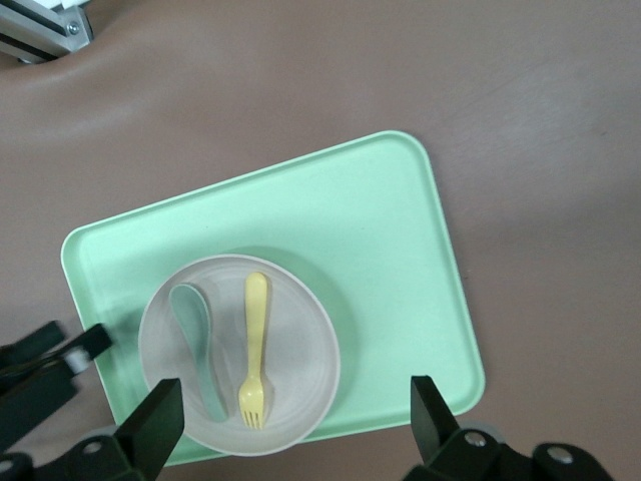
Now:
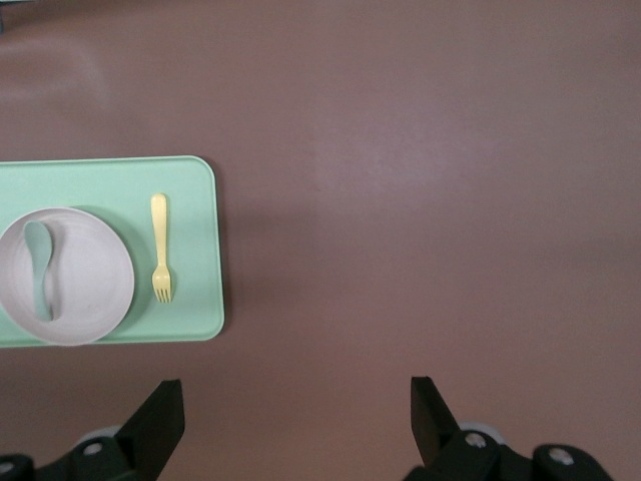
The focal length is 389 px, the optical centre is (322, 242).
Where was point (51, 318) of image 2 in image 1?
[226, 415]
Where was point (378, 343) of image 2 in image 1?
out of view
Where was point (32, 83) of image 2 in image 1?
[142, 94]
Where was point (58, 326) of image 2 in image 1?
[238, 426]
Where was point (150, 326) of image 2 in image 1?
[364, 404]
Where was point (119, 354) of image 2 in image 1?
[328, 453]
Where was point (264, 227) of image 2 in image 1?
[523, 218]
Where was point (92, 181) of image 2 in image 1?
[245, 209]
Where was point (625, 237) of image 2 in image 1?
out of view
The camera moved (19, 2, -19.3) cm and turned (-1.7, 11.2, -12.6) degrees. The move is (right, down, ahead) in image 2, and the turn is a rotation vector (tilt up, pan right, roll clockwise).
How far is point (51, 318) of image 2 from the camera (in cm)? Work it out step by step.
Same point in image 1: (226, 415)
Lens distortion: small
Without the rotation = (226, 415) rotated by (1.7, -11.2, 12.6) degrees = (104, 379)
Shift in y = 379 − 318 = 61 px
Pixels from centre = 379 − 242 = 137 px
Depth = (focal length × move down − pixels from centre × move ahead) ÷ shift = (389 × 2 − 137 × (-19.3)) ÷ 61 = (778 − (-2644.1)) ÷ 61 = 3422.1 ÷ 61 = 56.1 cm
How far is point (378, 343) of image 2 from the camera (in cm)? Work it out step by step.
Same point in image 1: out of view, so can't triangulate
Depth ≈ 57.7 cm
